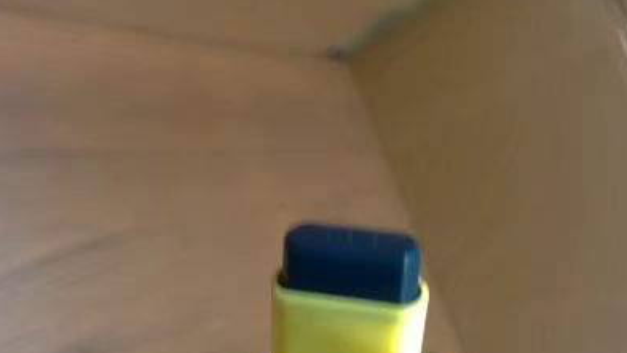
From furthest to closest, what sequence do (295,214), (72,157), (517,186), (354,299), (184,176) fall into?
(517,186)
(295,214)
(184,176)
(72,157)
(354,299)

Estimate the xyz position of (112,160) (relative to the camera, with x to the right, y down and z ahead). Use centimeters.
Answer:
(-21.7, -1.7, 57.0)

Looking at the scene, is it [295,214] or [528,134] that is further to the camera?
[528,134]

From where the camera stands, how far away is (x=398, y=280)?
0.257 ft

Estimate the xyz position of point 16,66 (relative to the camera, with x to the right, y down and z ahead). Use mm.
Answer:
(-298, -110, 534)

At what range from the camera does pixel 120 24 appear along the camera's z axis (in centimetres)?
65.0

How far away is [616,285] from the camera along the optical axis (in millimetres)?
789

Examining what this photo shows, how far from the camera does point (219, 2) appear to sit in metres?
0.682

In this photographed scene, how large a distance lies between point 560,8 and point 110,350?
788mm

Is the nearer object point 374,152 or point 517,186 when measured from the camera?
point 517,186

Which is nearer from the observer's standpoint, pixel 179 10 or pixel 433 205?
pixel 179 10

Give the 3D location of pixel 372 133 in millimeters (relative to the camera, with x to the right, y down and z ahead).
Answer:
(117, -84, 1028)

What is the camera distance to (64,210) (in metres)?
0.508

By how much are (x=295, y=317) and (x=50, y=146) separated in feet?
1.691

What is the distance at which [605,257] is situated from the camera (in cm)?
79.7

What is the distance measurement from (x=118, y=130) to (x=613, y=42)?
0.707m

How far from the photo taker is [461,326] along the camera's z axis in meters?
0.952

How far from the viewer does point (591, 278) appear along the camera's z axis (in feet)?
2.660

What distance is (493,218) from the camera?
0.898 m

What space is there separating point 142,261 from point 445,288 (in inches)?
24.13

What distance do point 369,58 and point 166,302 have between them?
2.128 feet

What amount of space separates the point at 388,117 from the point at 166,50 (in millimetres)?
457

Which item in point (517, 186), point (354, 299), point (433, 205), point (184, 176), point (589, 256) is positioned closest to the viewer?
point (354, 299)
